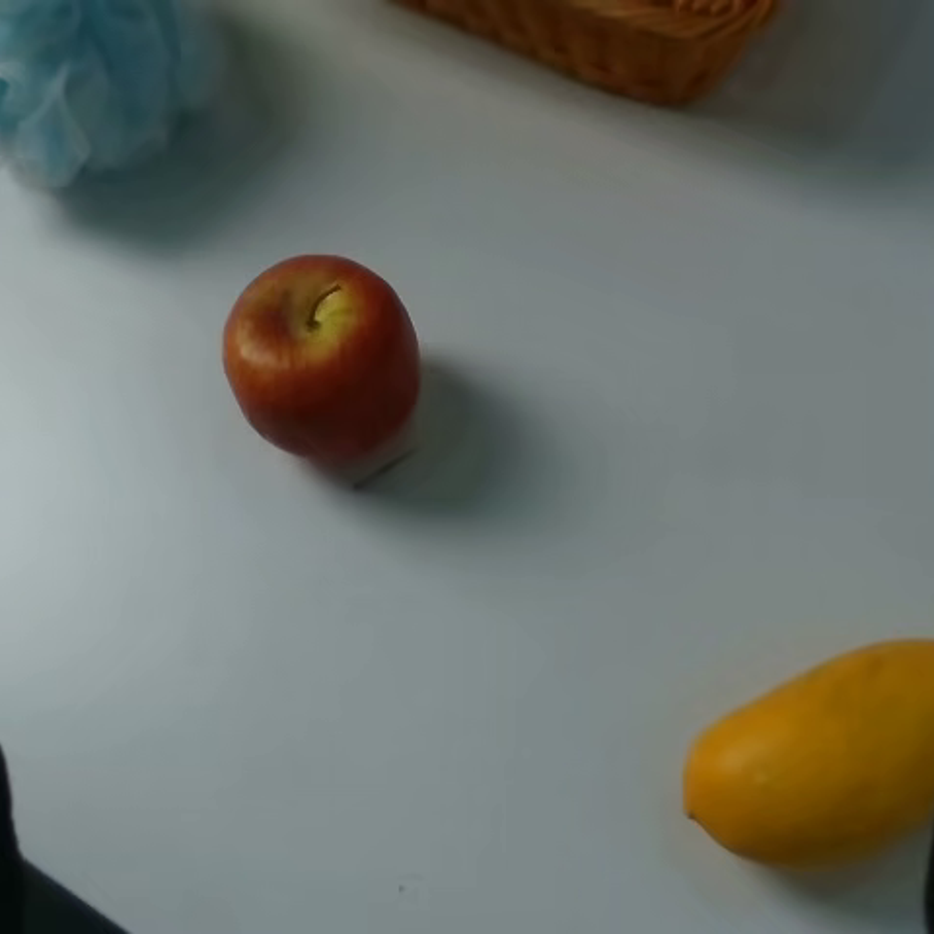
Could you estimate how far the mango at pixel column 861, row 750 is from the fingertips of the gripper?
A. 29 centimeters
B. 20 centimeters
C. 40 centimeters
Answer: A.
